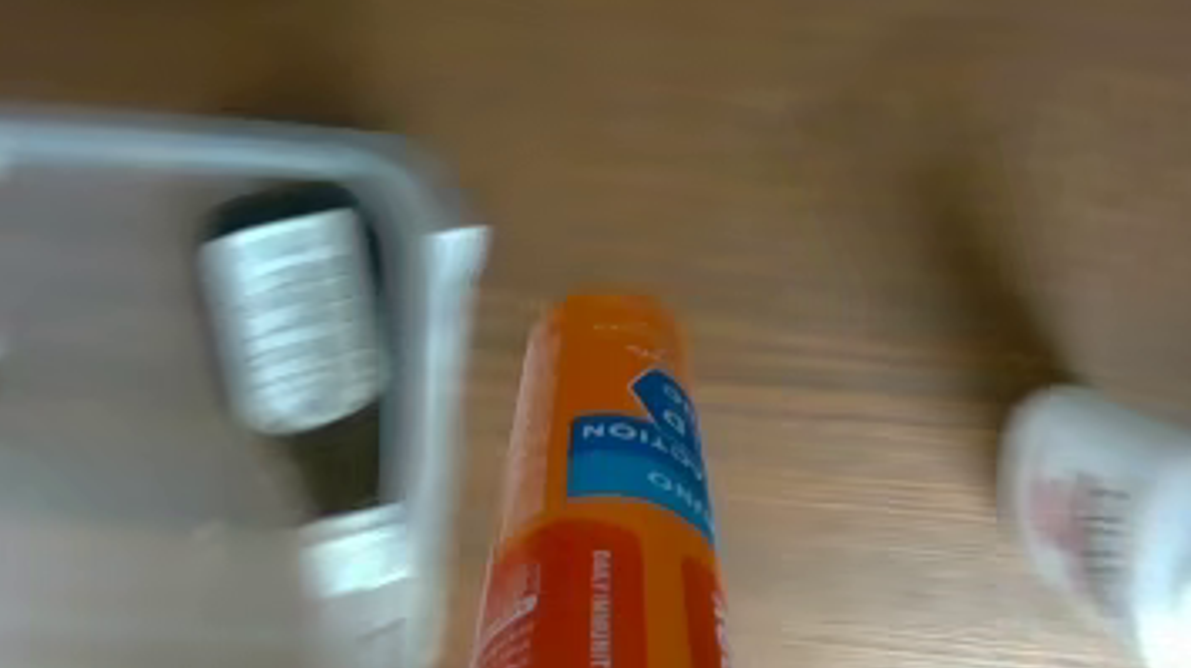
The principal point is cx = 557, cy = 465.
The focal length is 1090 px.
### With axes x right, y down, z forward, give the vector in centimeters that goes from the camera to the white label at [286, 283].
(-7.3, -4.9, 29.2)

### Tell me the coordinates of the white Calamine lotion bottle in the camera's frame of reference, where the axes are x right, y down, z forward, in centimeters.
(13.6, 1.0, 25.0)

